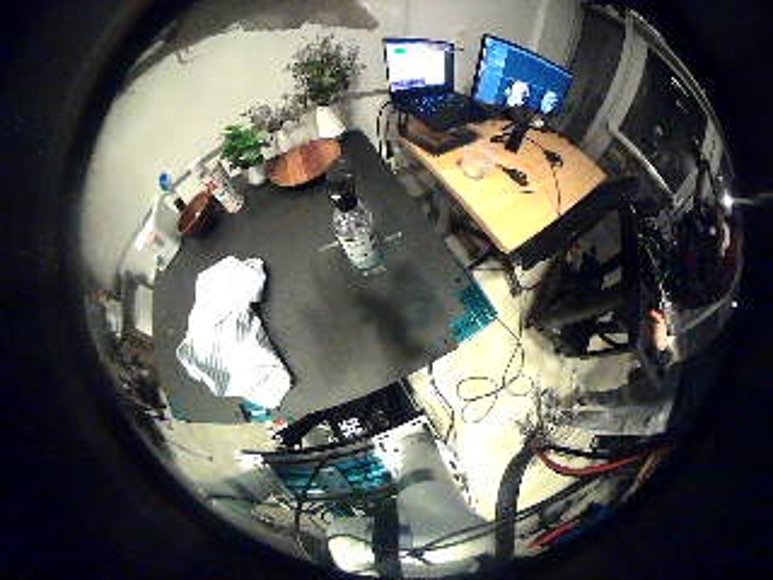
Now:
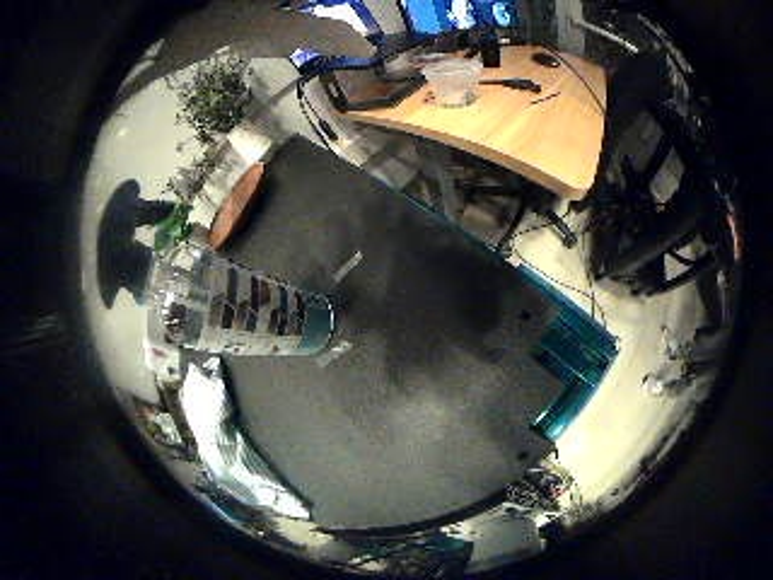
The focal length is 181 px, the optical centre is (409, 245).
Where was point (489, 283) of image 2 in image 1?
[448, 263]
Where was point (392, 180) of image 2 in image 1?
[410, 189]
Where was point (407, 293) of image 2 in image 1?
[416, 255]
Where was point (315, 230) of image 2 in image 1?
[375, 211]
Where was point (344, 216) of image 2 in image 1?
[394, 212]
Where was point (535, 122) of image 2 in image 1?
[506, 205]
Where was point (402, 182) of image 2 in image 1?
[415, 193]
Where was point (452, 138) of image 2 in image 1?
[459, 197]
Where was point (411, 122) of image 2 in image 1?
[443, 174]
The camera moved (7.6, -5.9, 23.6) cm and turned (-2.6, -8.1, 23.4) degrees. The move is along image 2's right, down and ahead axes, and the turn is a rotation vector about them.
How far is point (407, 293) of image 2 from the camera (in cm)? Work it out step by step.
Same point in image 1: (416, 255)
Lens distortion: small
With the camera's turn undone = (416, 255) rotated by (2.6, 8.1, -23.4) degrees = (443, 238)
Disparity in y = 238 − 293 = -55 px
Pixels from centre = 238 − 245 = -7 px
Depth = (focal length × move down − pixels from centre × move ahead) / disparity = (181 × (-5.9) − (-7) × 23.6) / (-55) = (-1067.9 − (-165.2)) / (-55) = -902.7 / (-55) = 16.4 cm
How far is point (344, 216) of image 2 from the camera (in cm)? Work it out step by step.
Same point in image 1: (394, 212)
Lens distortion: small
With the camera's turn undone = (394, 212) rotated by (2.6, 8.1, -23.4) degrees = (405, 207)
Disparity in x = 405 − 344 = 61 px
Pixels from centre = 405 − 409 = -4 px
Depth = (focal length × move right − pixels from centre × move ahead) / disparity = (181 × 7.6 − (-4) × 23.6) / 61 = (1375.6 − (-94.4)) / 61 = 1470 / 61 = 24.1 cm
